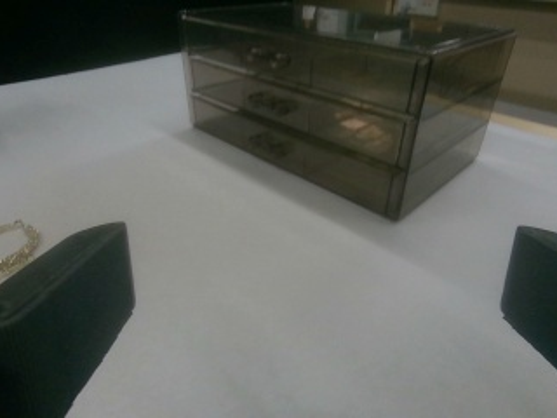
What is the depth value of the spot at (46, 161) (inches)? 12.7 in
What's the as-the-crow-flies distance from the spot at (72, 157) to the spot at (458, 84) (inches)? 12.1 in
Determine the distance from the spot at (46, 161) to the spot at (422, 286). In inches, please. 12.3 in
